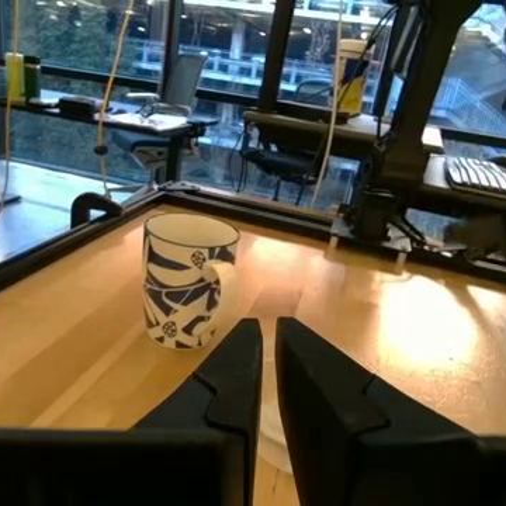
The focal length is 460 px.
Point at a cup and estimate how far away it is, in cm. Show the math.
Location: (183, 322)
Edges: (191, 214), (191, 347)
Apparent size = 347 - 214 = 133 px
Physical size ≈ 12.4 cm
Distance = focal length · physical size / apparent size = 460 · 12.4 / 133 = 42.9 cm
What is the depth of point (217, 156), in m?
3.11
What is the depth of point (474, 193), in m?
0.94
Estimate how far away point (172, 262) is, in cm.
37.4
